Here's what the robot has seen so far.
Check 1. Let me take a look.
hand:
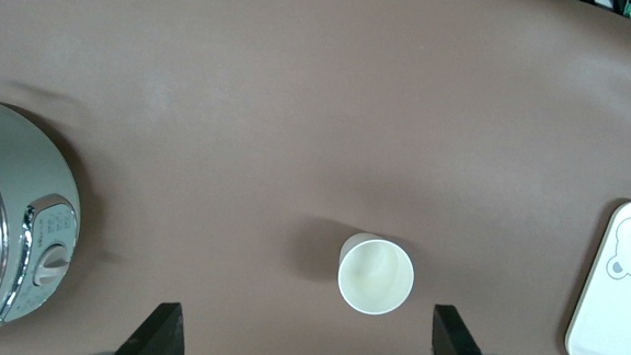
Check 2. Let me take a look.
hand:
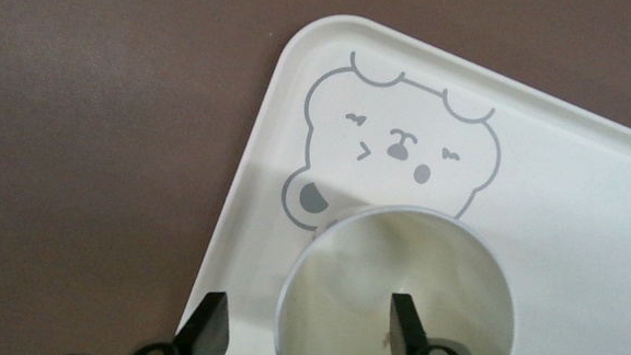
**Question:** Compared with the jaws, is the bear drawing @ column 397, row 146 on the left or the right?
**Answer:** Right.

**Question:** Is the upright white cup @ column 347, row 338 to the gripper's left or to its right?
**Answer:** Right.

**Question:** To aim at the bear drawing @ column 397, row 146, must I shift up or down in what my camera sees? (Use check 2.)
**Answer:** Up.

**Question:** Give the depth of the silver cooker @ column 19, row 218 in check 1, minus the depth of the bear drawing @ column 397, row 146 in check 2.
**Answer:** 150 mm.

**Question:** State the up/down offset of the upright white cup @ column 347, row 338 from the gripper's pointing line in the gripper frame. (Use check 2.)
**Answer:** 15 mm down.

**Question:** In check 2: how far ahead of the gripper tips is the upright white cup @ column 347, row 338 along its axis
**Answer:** 21 mm.

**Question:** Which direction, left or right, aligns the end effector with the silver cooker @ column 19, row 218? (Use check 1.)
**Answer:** Left.

